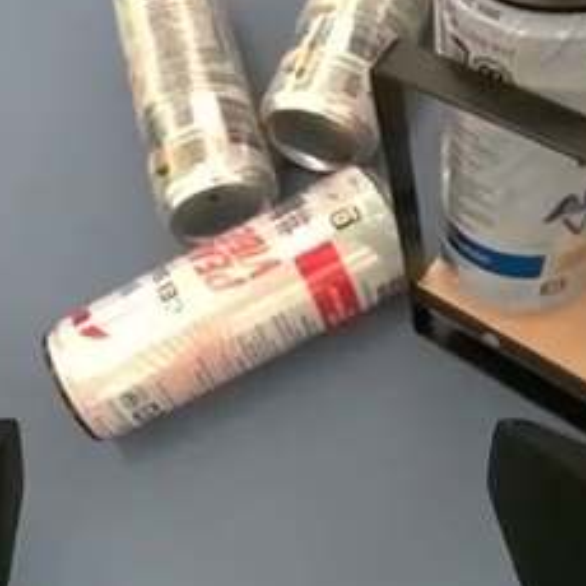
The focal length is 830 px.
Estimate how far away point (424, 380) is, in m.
0.349
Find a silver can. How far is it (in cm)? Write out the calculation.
Pixel: (301, 268)
Edge pixels: (198, 249), (260, 363)
Size in the image = sqrt((260 - 198)^2 + (363 - 249)^2) = 130 px
Physical size ≈ 5.4 cm
Depth = focal length * physical size / size in the image = 830 * 5.4 / 130 = 34.5 cm
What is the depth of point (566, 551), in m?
0.089
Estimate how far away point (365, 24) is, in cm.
37.5
